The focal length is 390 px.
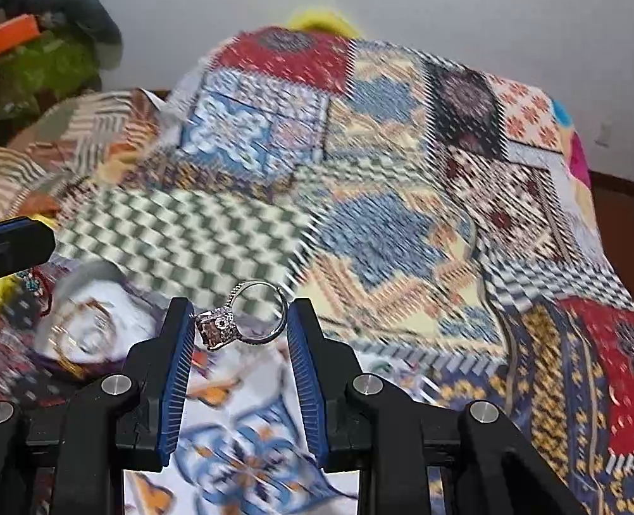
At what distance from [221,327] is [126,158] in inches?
22.88

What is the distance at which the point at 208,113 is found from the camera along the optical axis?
1.752 ft

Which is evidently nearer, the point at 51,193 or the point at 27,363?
the point at 27,363

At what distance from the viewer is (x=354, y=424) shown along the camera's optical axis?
0.078 metres

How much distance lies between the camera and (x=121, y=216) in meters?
0.339

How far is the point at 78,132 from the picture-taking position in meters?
0.852

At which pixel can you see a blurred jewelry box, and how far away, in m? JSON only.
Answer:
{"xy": [86, 321], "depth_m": 0.258}

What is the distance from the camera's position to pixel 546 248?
0.473 meters

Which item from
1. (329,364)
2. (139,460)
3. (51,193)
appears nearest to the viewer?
(139,460)

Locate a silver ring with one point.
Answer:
[247,321]

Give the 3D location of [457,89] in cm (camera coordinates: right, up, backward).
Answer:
(26.5, 28.6, -62.4)

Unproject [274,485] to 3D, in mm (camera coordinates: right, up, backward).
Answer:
(-19, -145, -218)

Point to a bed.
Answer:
(564, 302)

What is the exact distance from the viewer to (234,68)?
0.590m

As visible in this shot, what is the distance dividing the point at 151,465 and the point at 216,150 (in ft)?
1.625

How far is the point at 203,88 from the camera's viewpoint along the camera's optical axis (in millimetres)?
564

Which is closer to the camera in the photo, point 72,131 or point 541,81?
point 72,131

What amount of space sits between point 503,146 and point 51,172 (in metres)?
0.936

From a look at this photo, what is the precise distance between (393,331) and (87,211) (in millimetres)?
310

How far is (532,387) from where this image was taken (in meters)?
0.247
